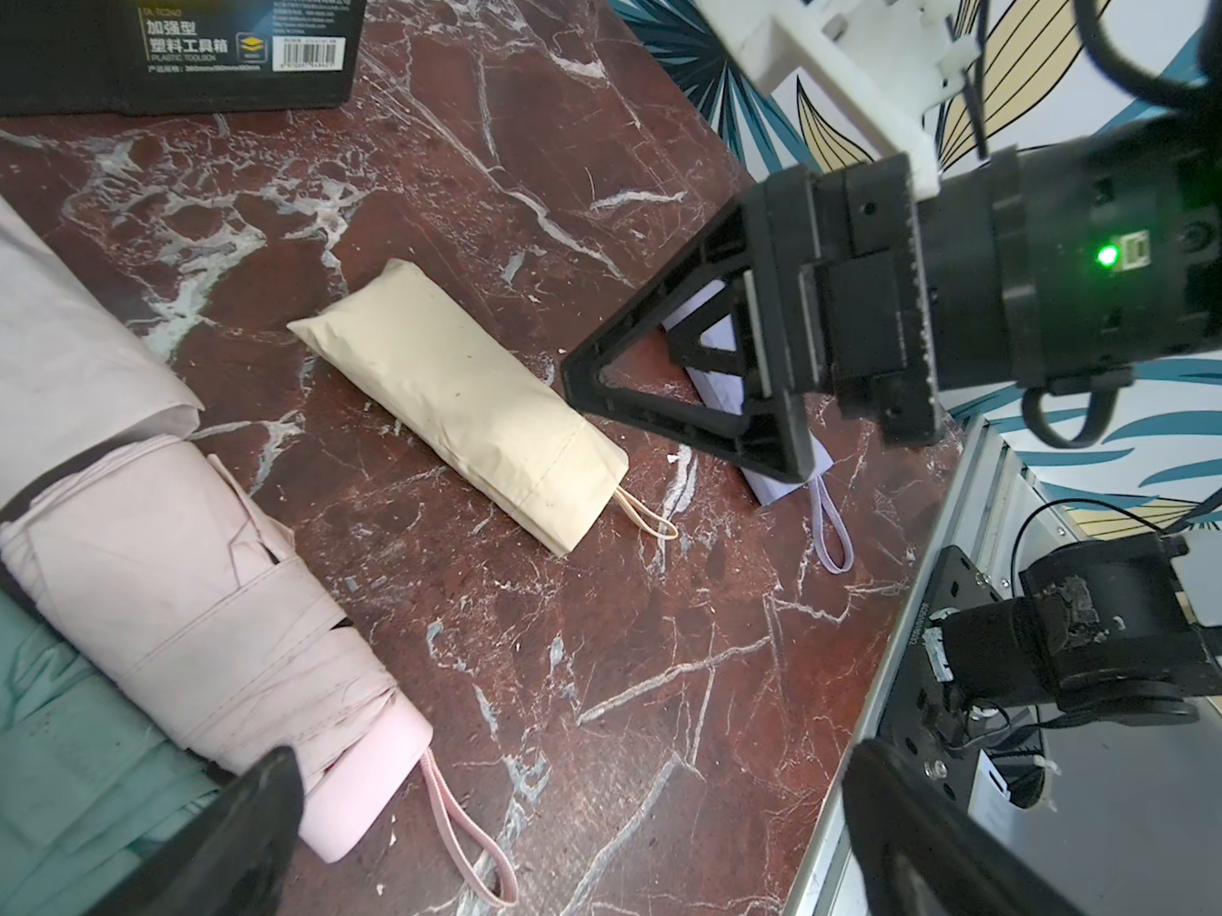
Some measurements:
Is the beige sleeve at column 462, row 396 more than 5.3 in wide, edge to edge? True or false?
false

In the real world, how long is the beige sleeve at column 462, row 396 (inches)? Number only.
6.2

